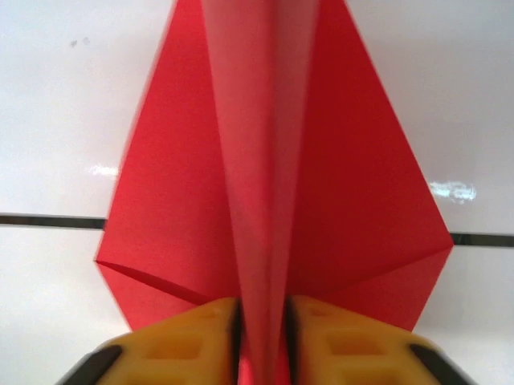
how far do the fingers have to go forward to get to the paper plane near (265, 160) 1.0cm
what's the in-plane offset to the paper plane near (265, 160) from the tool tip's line right: 0.0cm / up: 4.4cm
